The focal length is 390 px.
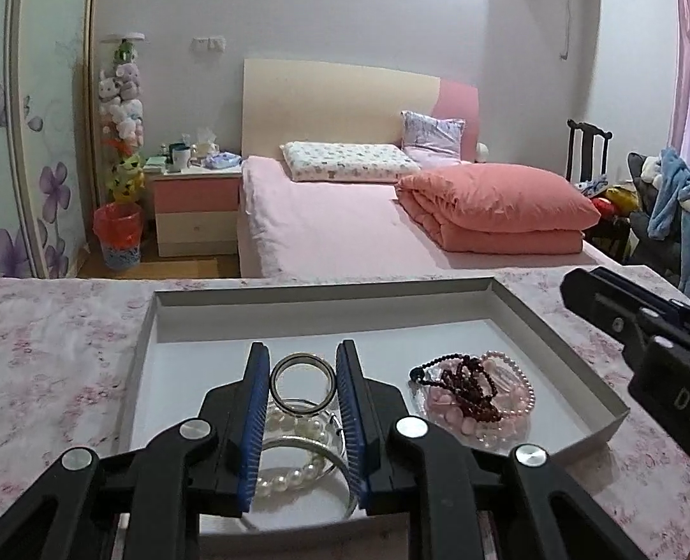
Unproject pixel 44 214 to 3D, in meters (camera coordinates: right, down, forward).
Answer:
(-1.242, -0.258, 1.270)

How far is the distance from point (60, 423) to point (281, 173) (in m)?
1.763

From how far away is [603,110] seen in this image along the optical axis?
2364 millimetres

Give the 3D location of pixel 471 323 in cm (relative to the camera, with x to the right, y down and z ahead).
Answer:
(12.3, 4.3, 36.7)

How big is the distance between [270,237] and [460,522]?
4.006 ft

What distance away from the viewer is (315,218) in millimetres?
1409

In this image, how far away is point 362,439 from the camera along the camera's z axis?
0.080m

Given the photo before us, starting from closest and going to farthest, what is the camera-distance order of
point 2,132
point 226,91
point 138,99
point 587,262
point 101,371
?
point 101,371 → point 2,132 → point 587,262 → point 138,99 → point 226,91

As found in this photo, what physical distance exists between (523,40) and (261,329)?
2.913 meters

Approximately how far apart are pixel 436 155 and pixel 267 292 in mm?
2048

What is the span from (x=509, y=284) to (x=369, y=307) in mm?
209

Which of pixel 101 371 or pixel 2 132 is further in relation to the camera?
pixel 2 132

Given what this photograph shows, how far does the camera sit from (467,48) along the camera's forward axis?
7.061 feet

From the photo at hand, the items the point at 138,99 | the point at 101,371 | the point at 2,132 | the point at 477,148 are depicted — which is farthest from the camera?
the point at 477,148

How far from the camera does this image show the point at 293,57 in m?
1.920

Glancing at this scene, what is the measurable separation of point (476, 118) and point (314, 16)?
3.931ft

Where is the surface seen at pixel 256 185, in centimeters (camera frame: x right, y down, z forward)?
(-38.9, -41.6, 167.1)

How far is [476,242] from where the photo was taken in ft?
4.180

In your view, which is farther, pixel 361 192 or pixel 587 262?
pixel 361 192

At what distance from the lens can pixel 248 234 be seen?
1487 millimetres

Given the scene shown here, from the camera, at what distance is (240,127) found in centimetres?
203.0

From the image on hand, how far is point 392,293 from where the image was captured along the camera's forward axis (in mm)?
358

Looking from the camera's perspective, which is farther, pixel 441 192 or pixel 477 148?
pixel 477 148
